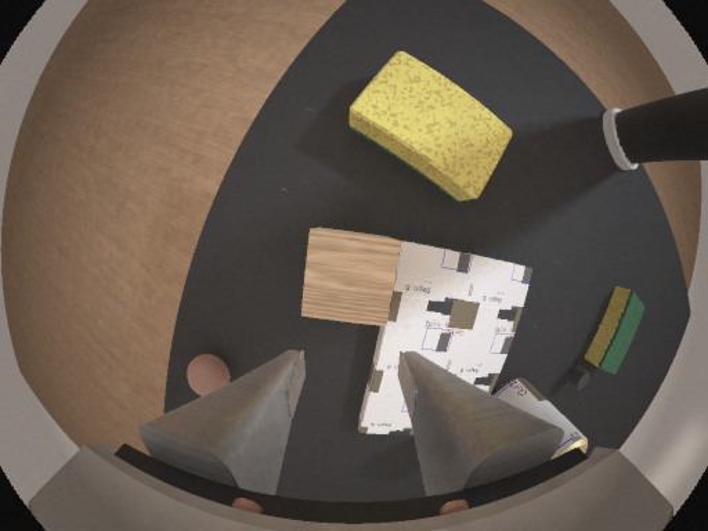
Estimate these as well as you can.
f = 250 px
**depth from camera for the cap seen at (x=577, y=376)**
Roughly 21.5 cm

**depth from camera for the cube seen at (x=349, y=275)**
Roughly 15.1 cm

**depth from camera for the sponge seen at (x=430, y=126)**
Roughly 15.3 cm

